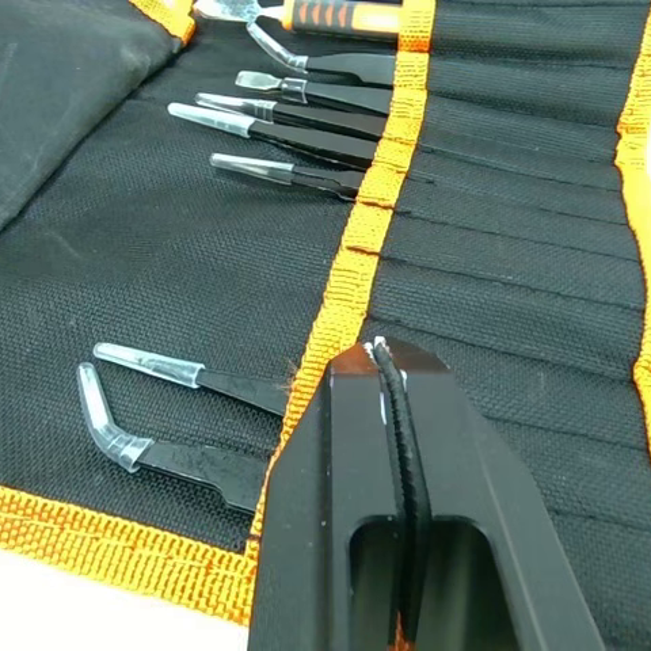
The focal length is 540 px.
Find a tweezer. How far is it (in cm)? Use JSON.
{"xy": [343, 149], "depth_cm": 14.5}
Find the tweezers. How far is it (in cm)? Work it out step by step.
Pixel: (356, 125)
Edges: (196, 101), (382, 129)
Apparent span = sqrt((382 - 196)^2 + (129 - 101)^2) = 188 px
Physical span: about 5.7 cm
Depth = focal length * physical span / apparent span = 540 * 5.7 / 188 = 16.4 cm
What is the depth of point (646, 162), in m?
0.145
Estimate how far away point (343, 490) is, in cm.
5.9
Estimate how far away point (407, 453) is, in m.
0.064
